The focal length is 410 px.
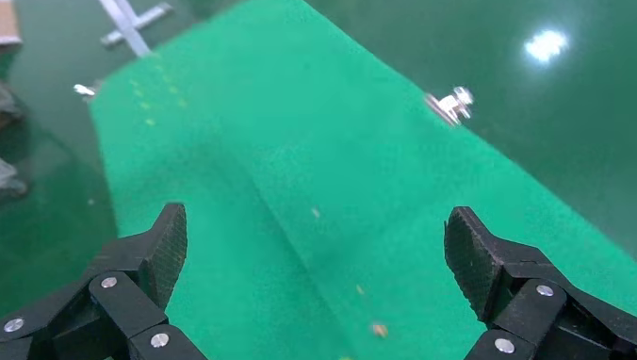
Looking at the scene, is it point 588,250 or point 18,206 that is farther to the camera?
point 18,206

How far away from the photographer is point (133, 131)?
913 millimetres

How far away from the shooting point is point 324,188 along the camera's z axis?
0.657m

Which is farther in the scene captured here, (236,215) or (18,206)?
(18,206)

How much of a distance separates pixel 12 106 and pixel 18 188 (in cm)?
67.7

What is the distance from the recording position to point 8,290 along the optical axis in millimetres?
1562

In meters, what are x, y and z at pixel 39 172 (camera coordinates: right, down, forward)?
(-1.392, -0.036, 1.953)

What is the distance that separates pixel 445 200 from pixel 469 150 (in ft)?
0.305

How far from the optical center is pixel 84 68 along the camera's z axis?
2.435 metres

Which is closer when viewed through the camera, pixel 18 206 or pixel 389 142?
pixel 389 142

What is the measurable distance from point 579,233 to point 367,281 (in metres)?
0.261

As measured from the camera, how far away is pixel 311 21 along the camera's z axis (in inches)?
37.20

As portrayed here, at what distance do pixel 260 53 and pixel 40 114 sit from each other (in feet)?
6.601

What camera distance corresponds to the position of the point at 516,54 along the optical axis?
4.907 ft

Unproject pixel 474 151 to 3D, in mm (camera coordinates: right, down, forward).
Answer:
(226, -41, 614)

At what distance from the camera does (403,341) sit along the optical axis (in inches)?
19.40

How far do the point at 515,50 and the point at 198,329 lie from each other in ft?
4.713

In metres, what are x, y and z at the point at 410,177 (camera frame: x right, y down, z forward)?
(0.135, -0.003, 0.618)

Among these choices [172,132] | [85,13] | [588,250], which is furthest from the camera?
[85,13]

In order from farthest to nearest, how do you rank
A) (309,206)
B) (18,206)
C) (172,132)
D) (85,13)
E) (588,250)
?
1. (85,13)
2. (18,206)
3. (172,132)
4. (309,206)
5. (588,250)

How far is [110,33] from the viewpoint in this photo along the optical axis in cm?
257.4

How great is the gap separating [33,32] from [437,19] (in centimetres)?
299.1

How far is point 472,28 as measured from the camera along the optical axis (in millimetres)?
1655
